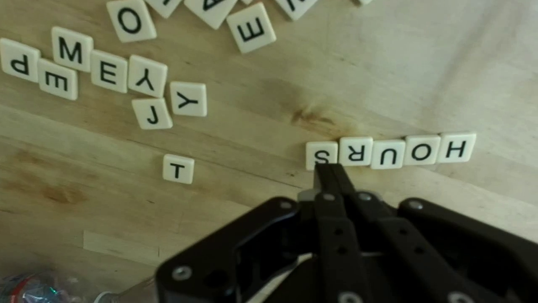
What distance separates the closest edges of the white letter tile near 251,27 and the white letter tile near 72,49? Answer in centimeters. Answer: 7.0
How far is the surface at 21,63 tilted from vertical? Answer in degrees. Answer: 89
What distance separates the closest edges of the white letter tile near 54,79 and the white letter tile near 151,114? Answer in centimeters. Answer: 3.0
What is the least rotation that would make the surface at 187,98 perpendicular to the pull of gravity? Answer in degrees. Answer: 2
